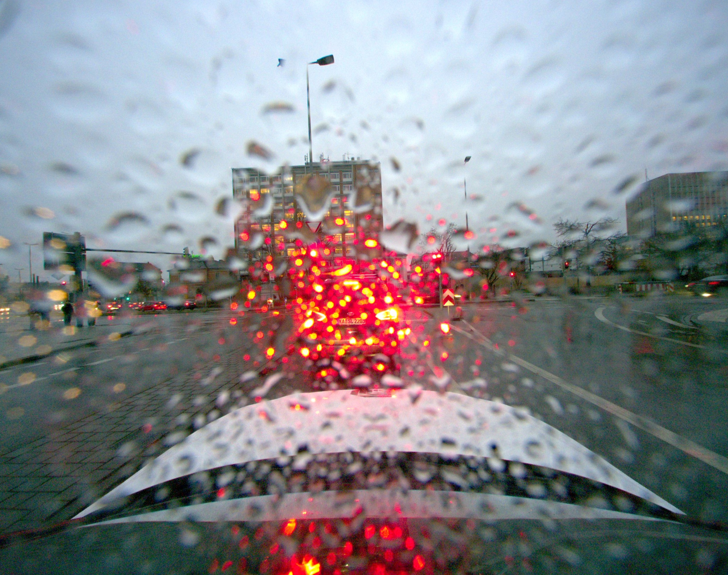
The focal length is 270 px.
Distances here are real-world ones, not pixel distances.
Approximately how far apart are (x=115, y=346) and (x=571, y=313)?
697 inches

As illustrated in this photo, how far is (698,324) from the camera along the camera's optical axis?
28.8 ft

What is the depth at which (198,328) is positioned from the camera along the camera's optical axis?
54210 mm

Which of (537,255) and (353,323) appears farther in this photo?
(537,255)

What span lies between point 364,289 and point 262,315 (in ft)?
86.1

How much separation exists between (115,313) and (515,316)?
1939 inches

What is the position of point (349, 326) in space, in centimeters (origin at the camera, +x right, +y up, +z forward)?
(-35, -72, 481)

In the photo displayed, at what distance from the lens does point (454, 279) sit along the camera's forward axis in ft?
40.7

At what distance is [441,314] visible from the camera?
12469mm

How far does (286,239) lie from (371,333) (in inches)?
358

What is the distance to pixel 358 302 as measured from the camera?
16.0 ft

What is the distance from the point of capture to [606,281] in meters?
54.4

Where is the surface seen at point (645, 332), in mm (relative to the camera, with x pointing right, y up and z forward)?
(8192, -1348, 8070)

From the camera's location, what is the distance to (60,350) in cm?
854

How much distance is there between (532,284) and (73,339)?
203ft

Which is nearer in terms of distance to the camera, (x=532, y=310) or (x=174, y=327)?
(x=532, y=310)

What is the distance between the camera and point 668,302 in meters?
21.7

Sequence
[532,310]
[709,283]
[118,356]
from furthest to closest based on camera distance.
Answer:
[709,283]
[532,310]
[118,356]

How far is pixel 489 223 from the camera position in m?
11.7

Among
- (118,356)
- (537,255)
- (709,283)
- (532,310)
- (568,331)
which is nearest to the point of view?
(118,356)

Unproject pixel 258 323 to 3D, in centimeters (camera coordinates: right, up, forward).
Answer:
(-1144, -389, 2826)

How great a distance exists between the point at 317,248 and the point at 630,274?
226ft
